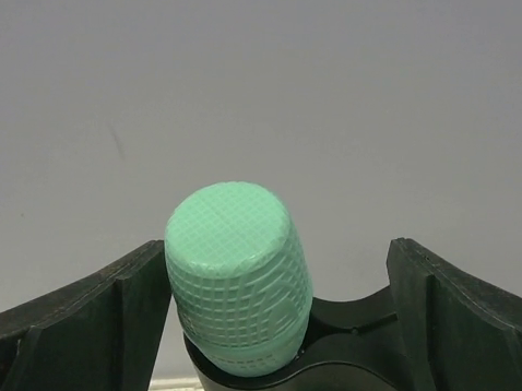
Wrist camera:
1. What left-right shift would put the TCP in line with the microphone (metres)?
left: 0.009 m
